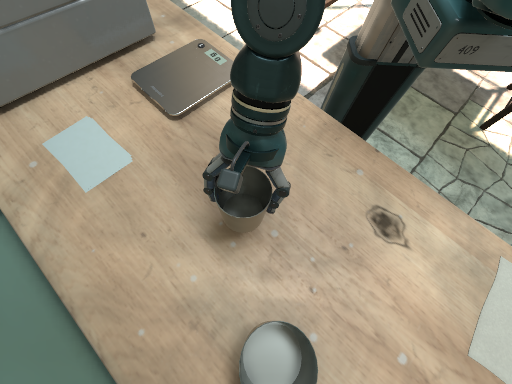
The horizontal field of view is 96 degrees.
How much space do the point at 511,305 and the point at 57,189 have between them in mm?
830

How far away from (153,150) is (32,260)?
268 millimetres

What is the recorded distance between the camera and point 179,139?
490mm

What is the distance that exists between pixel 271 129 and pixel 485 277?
48.8cm

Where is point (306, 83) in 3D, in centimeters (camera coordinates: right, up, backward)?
(40.5, 87.0, -184.6)

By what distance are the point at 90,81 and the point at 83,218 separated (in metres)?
0.344

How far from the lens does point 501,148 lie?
170.1 centimetres

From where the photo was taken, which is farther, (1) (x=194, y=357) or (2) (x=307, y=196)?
(2) (x=307, y=196)

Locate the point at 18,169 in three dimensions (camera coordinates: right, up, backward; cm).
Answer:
(-45.1, 4.3, -43.7)

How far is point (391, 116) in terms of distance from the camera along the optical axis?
1758 millimetres

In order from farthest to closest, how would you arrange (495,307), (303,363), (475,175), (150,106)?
(475,175) → (150,106) → (495,307) → (303,363)

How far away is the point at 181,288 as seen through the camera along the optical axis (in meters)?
0.372

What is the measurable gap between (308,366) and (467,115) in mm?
2350

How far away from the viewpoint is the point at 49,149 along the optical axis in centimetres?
45.8

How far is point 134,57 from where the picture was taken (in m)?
0.583

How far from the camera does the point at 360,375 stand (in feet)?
1.115

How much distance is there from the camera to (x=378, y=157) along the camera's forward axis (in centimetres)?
50.6

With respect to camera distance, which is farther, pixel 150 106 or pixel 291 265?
pixel 150 106

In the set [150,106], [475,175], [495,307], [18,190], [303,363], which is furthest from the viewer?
[475,175]

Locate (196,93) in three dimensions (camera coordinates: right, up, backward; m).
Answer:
(-0.135, 0.224, -0.523)

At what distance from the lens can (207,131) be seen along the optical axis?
50.3 cm

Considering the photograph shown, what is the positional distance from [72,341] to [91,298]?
0.195 feet
